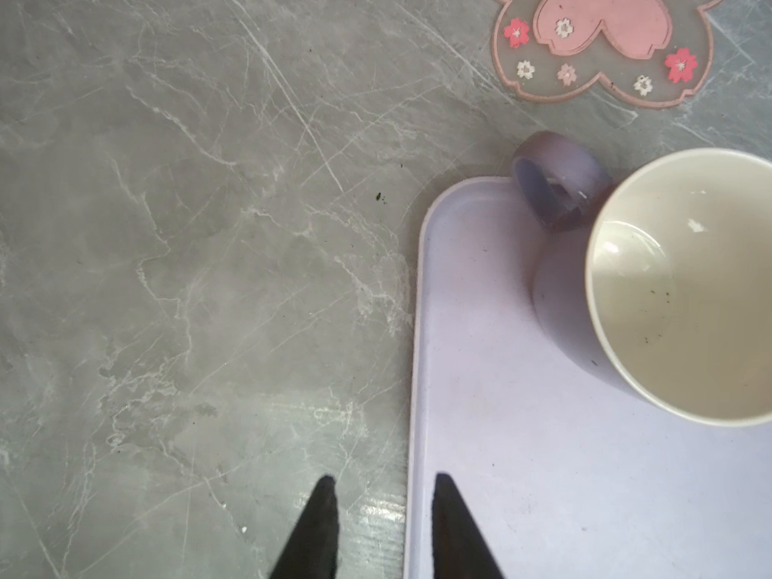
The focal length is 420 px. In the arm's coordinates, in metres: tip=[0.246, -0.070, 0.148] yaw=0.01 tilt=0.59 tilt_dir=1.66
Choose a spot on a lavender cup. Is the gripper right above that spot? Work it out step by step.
Lavender cup: at (709, 287)
Going straight down, the gripper lands at: (394, 390)
Error right in the image ≈ 0.148 m
Error up in the image ≈ 0.050 m
Image right, in the arm's axes = (cos(yaw), sin(yaw)) = (cos(0.01), sin(0.01)) = (1.000, 0.010)
Image up, in the arm's axes = (-sin(yaw), cos(yaw)) = (-0.010, 1.000)
Move = error right × image right + error up × image up = 0.148 × (1.000, 0.010) + 0.050 × (-0.010, 1.000) = (0.147, 0.051) m
New position = tip + move = (0.246, -0.070) + (0.147, 0.051) = (0.393, -0.019) m
Distance to move = √(0.147² + 0.051²) = 0.156 m
Lined up (within 0.02 m)? 0.156 ≥ 0.02, so no
